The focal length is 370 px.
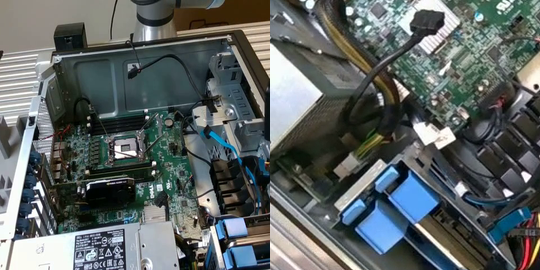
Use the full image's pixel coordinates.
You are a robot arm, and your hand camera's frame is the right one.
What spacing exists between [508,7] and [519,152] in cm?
15.0

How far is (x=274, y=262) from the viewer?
0.442 metres

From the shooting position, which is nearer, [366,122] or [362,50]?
[362,50]

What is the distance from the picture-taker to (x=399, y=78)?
1.221 ft

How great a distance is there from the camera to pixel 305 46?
0.286 metres

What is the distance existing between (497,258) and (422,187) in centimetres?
7.4

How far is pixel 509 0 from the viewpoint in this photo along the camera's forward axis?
0.353m

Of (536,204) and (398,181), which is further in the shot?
(398,181)

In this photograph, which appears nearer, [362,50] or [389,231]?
[389,231]

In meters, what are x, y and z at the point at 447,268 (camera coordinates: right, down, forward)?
(0.033, 0.102, 0.280)

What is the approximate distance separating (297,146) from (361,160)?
5.1 centimetres

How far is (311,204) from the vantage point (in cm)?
26.0

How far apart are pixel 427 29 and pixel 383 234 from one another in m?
0.156

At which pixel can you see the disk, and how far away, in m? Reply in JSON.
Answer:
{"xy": [449, 242], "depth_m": 0.250}

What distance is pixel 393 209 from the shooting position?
26.3 centimetres

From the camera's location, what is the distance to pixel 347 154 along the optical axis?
346 millimetres

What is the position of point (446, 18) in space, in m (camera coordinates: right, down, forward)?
(0.040, -0.109, 0.351)

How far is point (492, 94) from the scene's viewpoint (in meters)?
0.360
